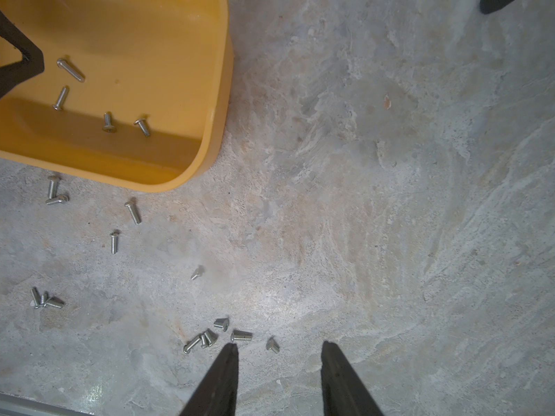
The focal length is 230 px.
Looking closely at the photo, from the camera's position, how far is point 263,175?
244mm

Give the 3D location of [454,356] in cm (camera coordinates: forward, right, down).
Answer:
(25.0, 19.8, 15.4)

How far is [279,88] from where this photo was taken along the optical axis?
0.234m

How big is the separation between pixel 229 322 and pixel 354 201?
18.8cm

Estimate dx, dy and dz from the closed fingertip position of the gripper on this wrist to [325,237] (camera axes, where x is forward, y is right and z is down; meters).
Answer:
(0.154, 0.049, -0.025)

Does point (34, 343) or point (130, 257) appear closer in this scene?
point (130, 257)

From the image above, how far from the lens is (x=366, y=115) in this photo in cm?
23.0

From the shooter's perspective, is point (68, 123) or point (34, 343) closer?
point (68, 123)

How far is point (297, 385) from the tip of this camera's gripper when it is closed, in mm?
225

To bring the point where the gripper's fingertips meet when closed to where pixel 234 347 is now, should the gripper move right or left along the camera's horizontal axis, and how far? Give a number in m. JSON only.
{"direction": "left", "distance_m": 0.018}

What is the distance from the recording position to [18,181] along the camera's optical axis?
10.42 inches

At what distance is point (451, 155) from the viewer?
0.750 feet

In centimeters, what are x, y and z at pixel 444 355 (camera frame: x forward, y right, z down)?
(25.0, 18.7, 15.3)

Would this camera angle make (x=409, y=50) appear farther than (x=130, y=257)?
No

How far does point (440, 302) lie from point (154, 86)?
0.363m

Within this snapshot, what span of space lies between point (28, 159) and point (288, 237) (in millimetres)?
227

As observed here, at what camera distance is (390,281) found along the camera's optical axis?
24.6cm

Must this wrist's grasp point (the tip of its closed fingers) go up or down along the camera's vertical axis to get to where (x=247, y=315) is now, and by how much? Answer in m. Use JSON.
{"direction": "down", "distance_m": 0.059}

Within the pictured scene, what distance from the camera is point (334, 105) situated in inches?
9.12

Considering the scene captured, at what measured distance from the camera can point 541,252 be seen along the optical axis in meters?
0.232

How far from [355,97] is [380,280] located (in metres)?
0.176

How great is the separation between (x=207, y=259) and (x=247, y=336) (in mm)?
94

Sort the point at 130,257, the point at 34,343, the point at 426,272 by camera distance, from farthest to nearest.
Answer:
1. the point at 34,343
2. the point at 130,257
3. the point at 426,272

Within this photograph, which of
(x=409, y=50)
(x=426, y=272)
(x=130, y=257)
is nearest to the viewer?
(x=409, y=50)

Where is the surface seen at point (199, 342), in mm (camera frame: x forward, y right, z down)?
(270, -92, 148)

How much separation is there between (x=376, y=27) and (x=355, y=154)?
0.107 metres

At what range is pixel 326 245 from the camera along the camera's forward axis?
0.247m
